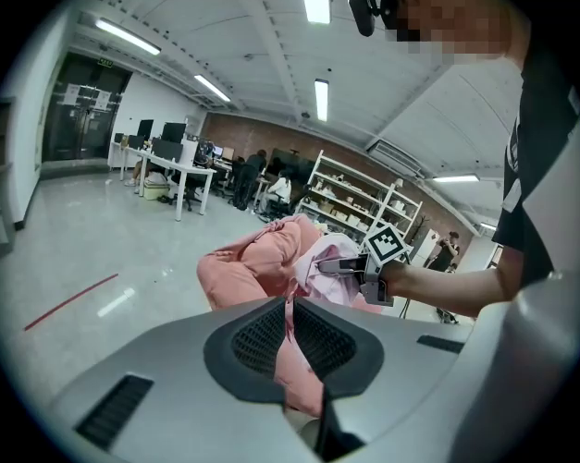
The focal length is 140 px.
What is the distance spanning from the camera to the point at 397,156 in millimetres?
2878

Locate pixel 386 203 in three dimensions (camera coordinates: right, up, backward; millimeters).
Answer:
(2632, 757, -3351)

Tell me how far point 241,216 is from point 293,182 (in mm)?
2005

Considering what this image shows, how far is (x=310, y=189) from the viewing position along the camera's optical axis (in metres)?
3.575

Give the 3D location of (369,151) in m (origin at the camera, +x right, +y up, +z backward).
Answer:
(2.351, 2.385, -3.470)

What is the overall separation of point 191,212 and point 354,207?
12.743ft

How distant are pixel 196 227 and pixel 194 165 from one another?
35.27 inches

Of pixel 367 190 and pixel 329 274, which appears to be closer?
pixel 329 274

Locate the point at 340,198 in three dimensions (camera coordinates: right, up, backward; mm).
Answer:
(1542, 1012, -4043)

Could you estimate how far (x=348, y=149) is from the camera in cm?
376.8

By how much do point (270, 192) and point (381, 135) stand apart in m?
2.972

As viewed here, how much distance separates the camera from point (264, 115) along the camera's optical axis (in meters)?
3.783

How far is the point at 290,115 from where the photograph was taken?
365.8cm

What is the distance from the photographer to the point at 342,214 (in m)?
3.820

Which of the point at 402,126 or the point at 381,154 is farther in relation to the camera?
the point at 381,154

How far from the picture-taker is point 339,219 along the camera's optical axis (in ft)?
12.671

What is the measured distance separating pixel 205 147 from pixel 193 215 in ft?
3.633

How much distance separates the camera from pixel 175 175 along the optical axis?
6.041ft

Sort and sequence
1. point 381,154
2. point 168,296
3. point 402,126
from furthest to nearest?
point 381,154
point 402,126
point 168,296

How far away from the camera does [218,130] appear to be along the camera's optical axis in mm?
4239

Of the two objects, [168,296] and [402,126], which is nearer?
[168,296]

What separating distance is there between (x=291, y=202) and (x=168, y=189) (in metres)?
2.617

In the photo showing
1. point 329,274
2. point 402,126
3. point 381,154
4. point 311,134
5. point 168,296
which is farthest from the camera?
point 311,134
